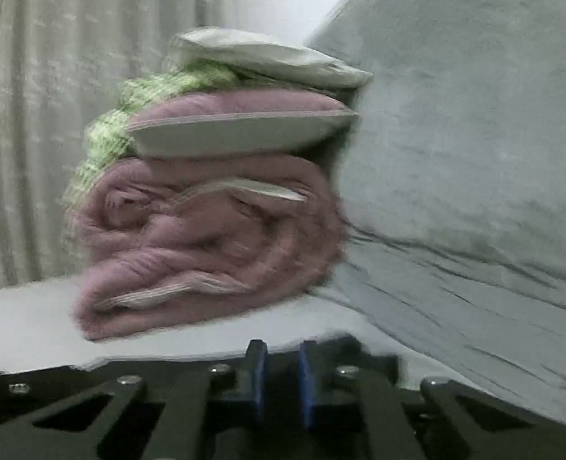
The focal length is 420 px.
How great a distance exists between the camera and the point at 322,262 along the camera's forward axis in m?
0.799

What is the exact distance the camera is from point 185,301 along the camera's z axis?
2.353ft

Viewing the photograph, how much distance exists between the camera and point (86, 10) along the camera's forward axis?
6.526 feet

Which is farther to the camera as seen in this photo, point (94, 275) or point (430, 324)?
point (94, 275)

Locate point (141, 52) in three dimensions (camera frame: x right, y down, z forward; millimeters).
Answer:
(-803, -1020, 2121)

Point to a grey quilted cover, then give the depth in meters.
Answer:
(533,132), 0.377 meters

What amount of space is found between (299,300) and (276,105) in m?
0.365

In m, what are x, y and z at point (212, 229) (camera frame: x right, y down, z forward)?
(-0.127, -0.002, 0.745)

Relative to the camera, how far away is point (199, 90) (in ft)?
2.418

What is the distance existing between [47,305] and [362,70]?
0.943 meters

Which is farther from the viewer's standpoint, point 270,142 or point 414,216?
point 270,142

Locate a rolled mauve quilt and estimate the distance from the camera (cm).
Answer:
(204,243), 75.1 cm

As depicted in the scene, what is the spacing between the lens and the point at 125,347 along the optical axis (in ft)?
2.038

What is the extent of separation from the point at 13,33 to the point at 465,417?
2675 millimetres

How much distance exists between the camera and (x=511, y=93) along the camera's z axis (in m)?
0.413

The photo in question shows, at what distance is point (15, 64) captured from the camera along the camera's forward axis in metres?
1.878

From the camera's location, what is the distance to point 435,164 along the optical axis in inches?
21.38

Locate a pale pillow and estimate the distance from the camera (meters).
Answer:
[260,59], 0.752 meters

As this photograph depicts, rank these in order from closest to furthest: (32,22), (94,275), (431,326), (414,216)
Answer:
(431,326) → (414,216) → (94,275) → (32,22)

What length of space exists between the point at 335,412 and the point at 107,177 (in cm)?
73.9
